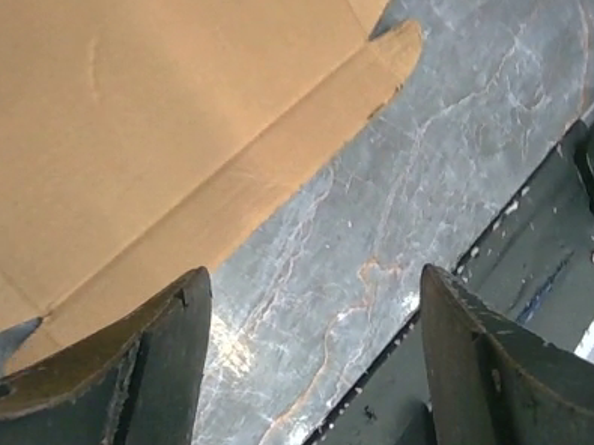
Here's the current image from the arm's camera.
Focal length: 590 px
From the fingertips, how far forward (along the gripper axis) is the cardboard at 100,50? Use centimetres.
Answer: approximately 10.1 cm
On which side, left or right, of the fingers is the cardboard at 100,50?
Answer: left
